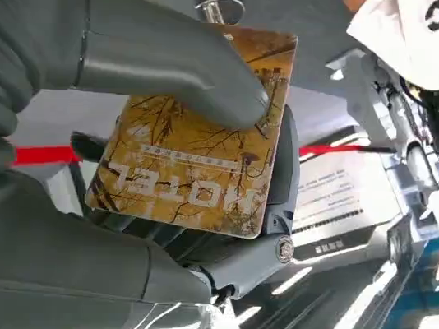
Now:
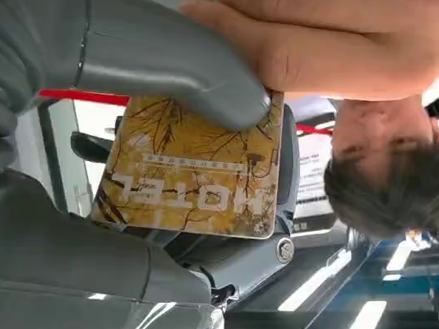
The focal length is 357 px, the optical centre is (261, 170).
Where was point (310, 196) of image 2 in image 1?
[341, 213]
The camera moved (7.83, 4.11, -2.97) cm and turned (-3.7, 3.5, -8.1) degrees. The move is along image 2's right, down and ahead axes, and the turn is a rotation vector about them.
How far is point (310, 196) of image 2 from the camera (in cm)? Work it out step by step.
Match in image 1: (341, 213)
Lens distortion: small
Without the rotation = (341, 213) rotated by (3.7, -3.5, 8.1) degrees = (313, 199)
Disparity in x = 313 − 310 = 3 px, too small to triangulate
Depth ≈ 772.1 cm
